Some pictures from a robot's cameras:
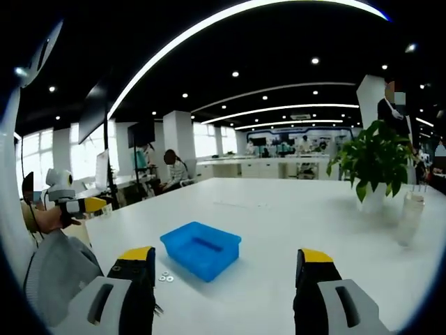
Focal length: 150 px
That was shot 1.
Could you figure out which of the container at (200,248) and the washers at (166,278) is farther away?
The container.
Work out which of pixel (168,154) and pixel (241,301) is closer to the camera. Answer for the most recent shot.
Pixel (241,301).
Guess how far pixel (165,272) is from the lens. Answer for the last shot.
259 mm.
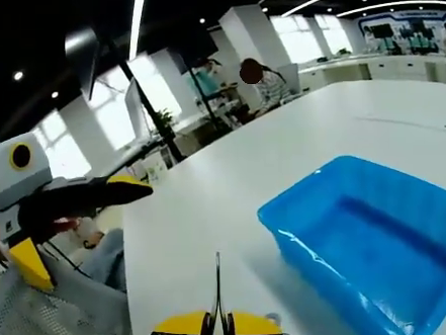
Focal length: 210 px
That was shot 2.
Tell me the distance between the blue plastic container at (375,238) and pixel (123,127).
4416 mm.
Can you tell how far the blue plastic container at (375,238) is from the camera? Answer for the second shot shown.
152 mm.
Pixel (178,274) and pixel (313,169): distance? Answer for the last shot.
249 mm.
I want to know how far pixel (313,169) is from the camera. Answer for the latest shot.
313 mm.
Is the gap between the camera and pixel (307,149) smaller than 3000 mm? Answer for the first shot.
No.
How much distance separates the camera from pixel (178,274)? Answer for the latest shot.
230 mm.
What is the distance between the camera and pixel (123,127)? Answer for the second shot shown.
3910 mm.
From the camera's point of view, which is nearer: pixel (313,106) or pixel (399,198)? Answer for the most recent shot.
Pixel (399,198).
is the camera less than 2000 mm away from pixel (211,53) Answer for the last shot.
Yes.
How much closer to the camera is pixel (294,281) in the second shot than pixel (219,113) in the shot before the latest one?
5062 mm.
